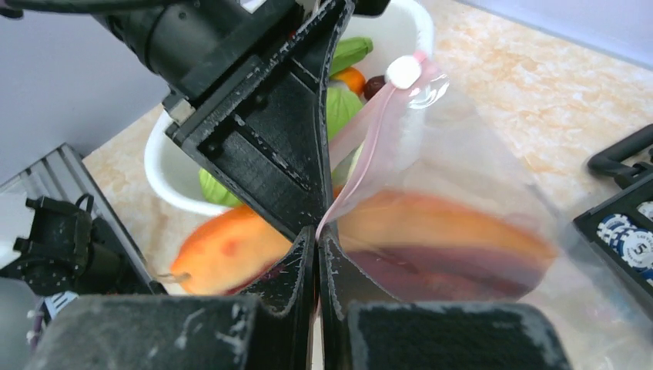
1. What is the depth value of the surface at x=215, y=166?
about 141 millimeters
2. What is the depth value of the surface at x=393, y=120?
about 185 millimeters
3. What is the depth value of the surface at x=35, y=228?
about 328 millimeters
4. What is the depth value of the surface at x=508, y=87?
about 512 millimeters
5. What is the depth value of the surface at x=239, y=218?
about 185 millimeters
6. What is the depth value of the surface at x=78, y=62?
about 553 millimeters
